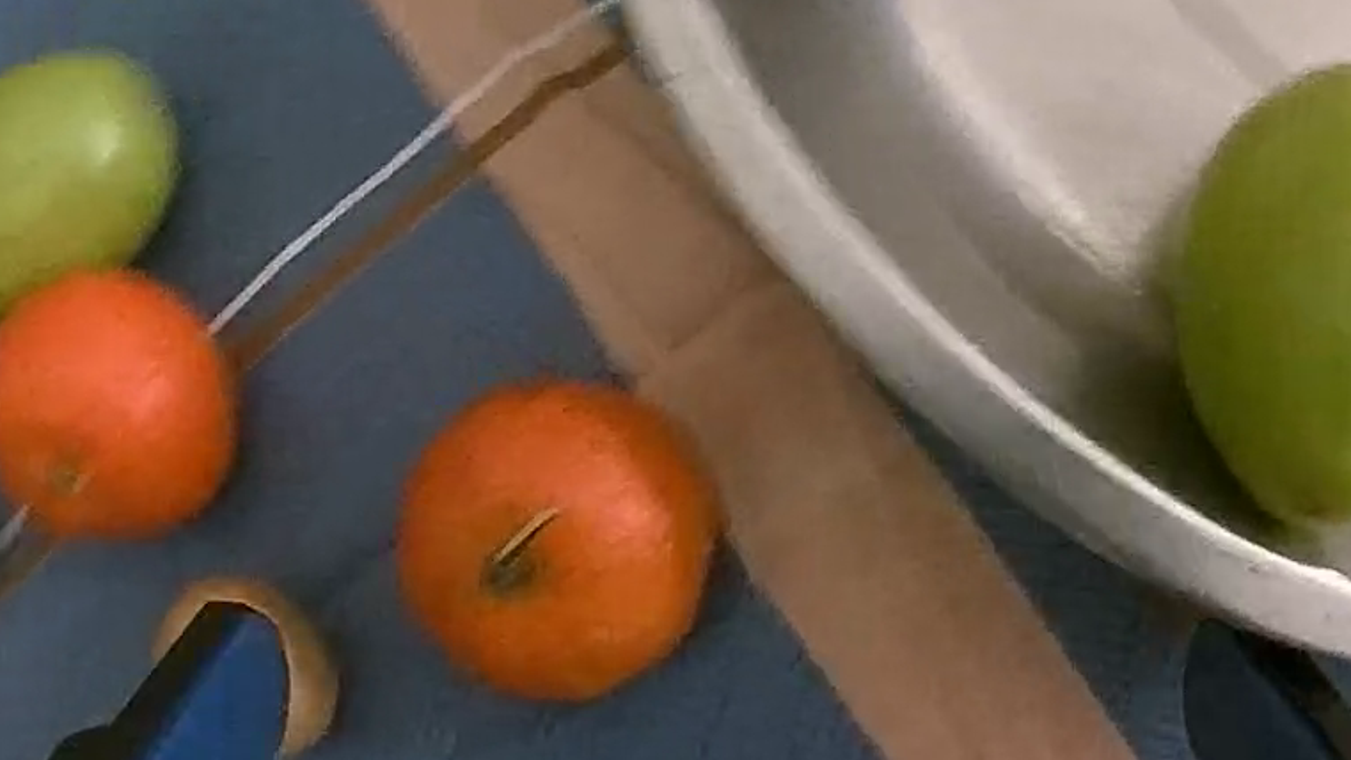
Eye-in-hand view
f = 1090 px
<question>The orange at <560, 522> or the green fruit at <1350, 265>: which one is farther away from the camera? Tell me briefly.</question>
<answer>The orange is the more distant one.</answer>
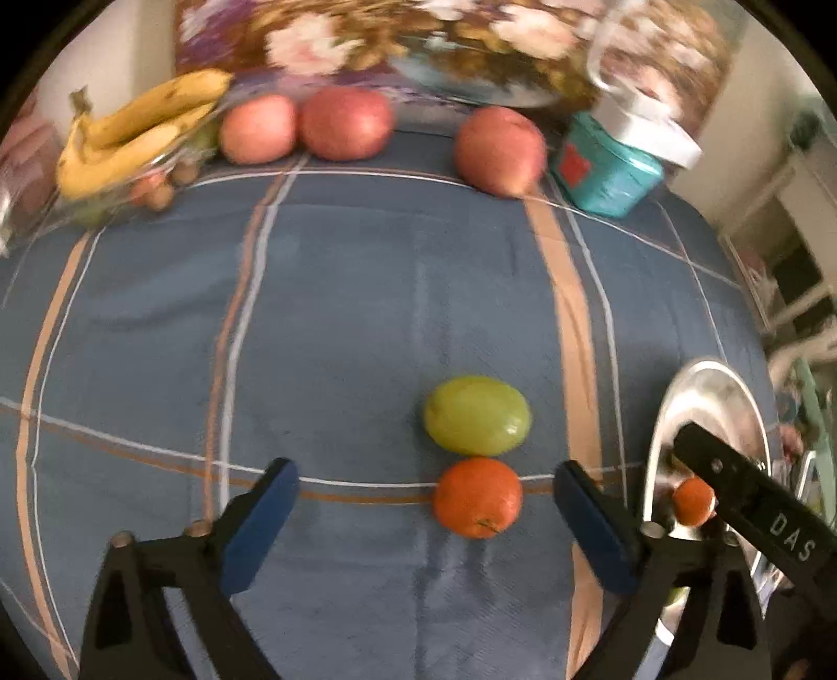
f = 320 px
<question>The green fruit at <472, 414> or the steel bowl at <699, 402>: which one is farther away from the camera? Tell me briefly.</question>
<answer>The steel bowl is the more distant one.</answer>
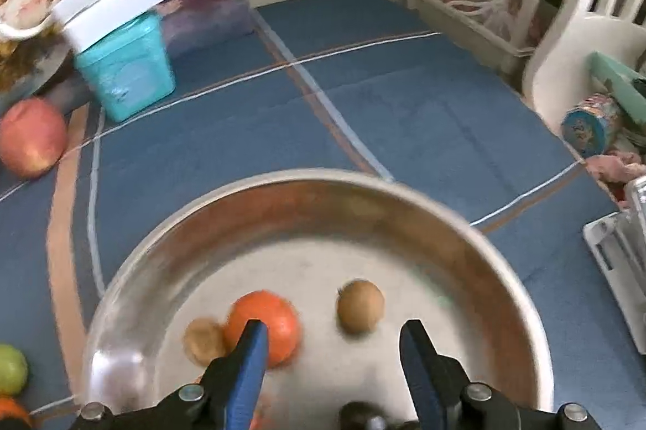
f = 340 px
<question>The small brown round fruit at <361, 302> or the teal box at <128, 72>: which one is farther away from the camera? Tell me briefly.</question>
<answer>The teal box is the more distant one.</answer>
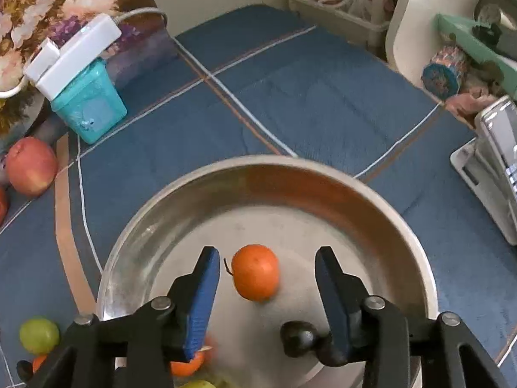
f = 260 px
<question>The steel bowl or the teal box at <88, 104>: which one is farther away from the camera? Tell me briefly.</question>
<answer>The teal box is the more distant one.</answer>
